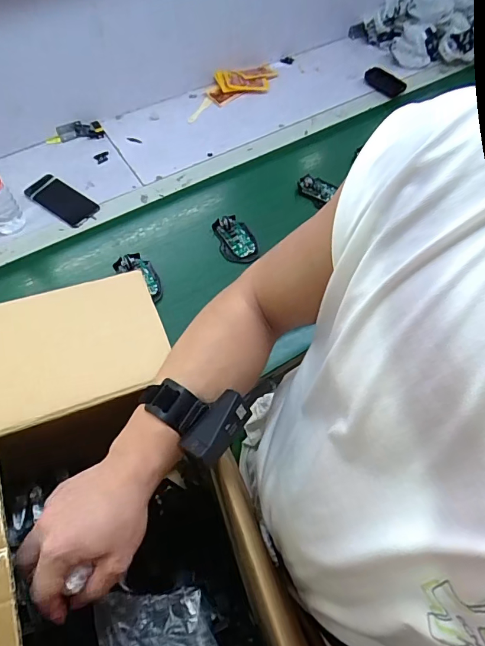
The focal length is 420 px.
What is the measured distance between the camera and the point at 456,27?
108.2 cm

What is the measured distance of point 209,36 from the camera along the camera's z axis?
3.223ft

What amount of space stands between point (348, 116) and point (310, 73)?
0.189 m

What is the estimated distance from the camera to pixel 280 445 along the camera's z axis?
1.428ft

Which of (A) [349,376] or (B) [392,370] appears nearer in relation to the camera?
(B) [392,370]

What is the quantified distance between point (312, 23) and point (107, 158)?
2.150 ft

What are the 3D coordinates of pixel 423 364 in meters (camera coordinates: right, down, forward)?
(0.103, 0.024, 0.242)

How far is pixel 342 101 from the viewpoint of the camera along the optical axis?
1043 millimetres

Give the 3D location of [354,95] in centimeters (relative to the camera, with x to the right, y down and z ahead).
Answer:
(28.5, -58.0, 105.6)

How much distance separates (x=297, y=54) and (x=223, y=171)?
1.525ft

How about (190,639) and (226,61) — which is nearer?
(190,639)

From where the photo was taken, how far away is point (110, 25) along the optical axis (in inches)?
33.00

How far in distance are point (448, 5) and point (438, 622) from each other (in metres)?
1.351

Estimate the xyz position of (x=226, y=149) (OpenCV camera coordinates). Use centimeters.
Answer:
(-3.7, -39.6, 94.4)

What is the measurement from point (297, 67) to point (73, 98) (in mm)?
588

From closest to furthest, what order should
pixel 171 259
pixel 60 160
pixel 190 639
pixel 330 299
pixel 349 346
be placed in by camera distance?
pixel 349 346, pixel 330 299, pixel 190 639, pixel 171 259, pixel 60 160

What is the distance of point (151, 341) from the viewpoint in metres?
0.478

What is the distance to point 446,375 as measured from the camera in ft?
0.758

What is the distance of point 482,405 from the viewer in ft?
0.712

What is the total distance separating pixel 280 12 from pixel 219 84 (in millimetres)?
230

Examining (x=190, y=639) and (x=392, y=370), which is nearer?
(x=392, y=370)

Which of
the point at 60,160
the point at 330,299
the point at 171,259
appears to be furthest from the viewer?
the point at 60,160

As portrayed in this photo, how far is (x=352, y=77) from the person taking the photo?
1095 millimetres
